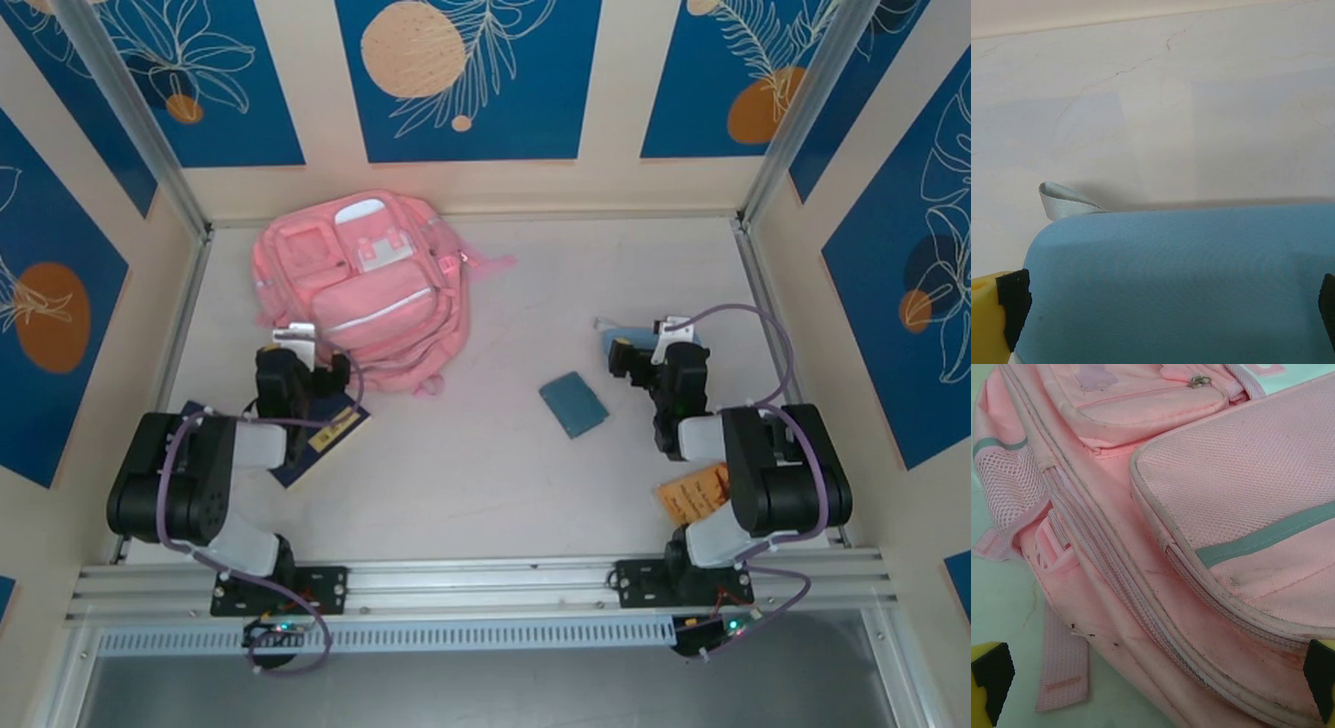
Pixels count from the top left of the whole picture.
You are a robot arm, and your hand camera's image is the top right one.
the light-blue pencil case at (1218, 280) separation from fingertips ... 3 cm
